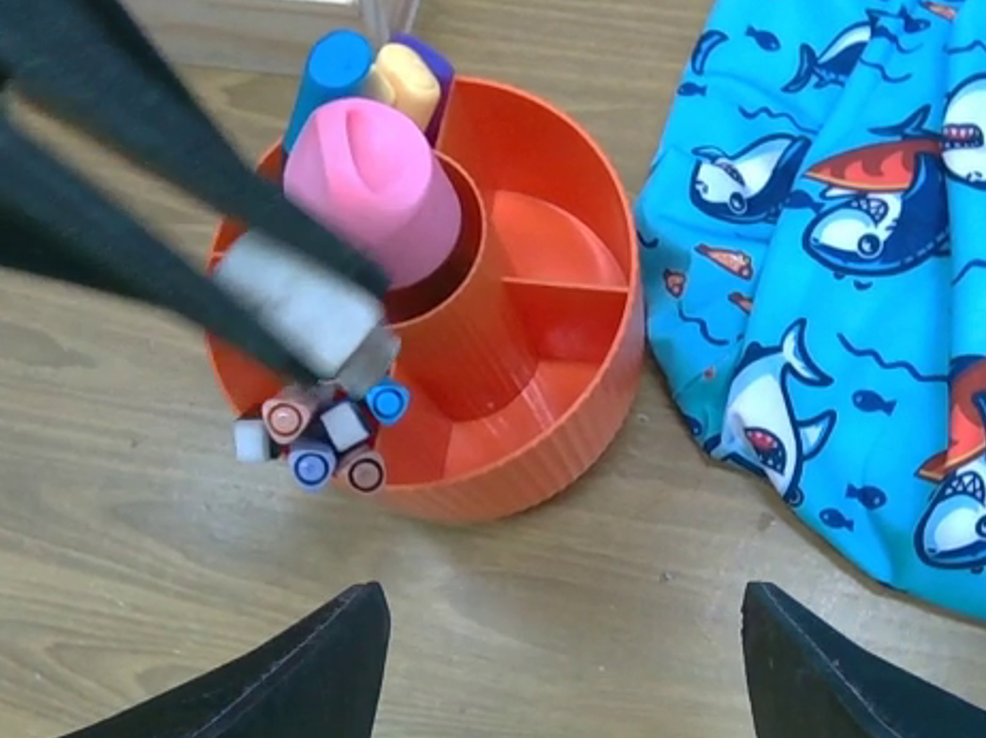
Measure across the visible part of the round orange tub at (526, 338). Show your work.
Physical size: about 14.6 cm
Opposite edges: (501, 515), (533, 96)
Apparent size = sqrt((533 - 501)^2 + (515 - 96)^2) = 420 px
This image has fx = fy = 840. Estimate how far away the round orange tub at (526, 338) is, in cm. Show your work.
Distance = focal length * physical size / apparent size = 840 * 14.6 / 420 = 29.2 cm
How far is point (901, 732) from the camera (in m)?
0.08
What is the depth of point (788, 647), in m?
0.12
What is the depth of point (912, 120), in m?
0.34
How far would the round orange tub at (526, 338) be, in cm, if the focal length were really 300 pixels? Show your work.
Distance = focal length * physical size / apparent size = 300 * 14.6 / 420 = 10.4 cm
